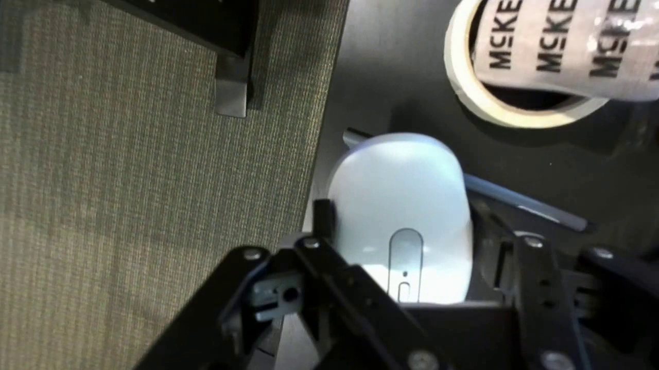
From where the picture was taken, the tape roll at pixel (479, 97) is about 8 in away.
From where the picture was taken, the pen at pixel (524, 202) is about 9 in away.
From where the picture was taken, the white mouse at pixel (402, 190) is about 6 in away.
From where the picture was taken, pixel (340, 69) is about 9 in away.
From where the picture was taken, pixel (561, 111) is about 8 in away.
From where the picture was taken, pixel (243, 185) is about 40 in away.
